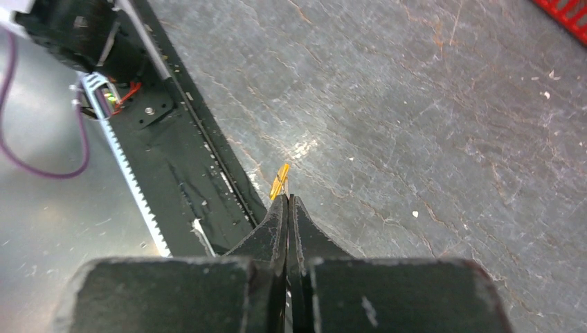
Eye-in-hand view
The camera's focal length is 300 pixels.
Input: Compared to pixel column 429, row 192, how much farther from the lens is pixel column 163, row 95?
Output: 7.7 cm
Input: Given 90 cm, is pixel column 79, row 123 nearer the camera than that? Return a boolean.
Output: true
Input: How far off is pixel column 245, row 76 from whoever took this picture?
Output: 41.6 cm
